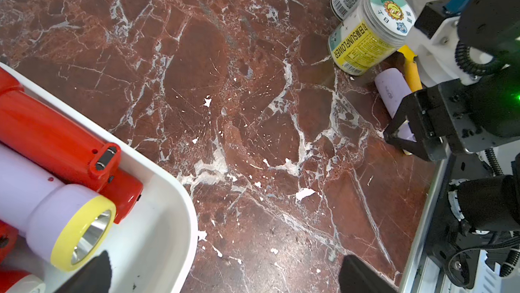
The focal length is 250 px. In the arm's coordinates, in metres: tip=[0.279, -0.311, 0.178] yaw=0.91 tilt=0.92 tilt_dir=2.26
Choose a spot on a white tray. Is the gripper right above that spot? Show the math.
White tray: at (151, 244)
Spot straight below the gripper: (187, 256)
Error right in the image: about -0.026 m
Error up in the image: about 0.008 m
Image right, in the arm's axes = (cos(yaw), sin(yaw)) = (cos(0.91), sin(0.91)) = (0.614, 0.790)
Image up, in the arm's axes = (-sin(yaw), cos(yaw)) = (-0.790, 0.614)
Move = error right * image right + error up * image up = -0.026 * (0.614, 0.790) + 0.008 * (-0.790, 0.614) = (-0.022, -0.016) m
New position = tip + move = (0.279, -0.311) + (-0.022, -0.016) = (0.257, -0.327) m
Length of the move = sqrt((-0.022)^2 + (-0.016)^2) = 0.027 m
Lined up (within 0.02 m)? 0.027 >= 0.02, so no
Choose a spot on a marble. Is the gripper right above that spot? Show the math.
Marble: at (161, 14)
Spot straight below the gripper: (187, 256)
Error right in the image: about -0.043 m
Error up in the image: about 0.272 m
Image right, in the arm's axes = (cos(yaw), sin(yaw)) = (cos(0.91), sin(0.91)) = (0.614, 0.790)
Image up, in the arm's axes = (-sin(yaw), cos(yaw)) = (-0.790, 0.614)
Move = error right * image right + error up * image up = -0.043 * (0.614, 0.790) + 0.272 * (-0.790, 0.614) = (-0.241, 0.133) m
New position = tip + move = (0.279, -0.311) + (-0.241, 0.133) = (0.038, -0.178) m
Length of the move = sqrt((-0.241)^2 + 0.133^2) = 0.275 m
Lined up (within 0.02 m)? 0.275 >= 0.02, so no
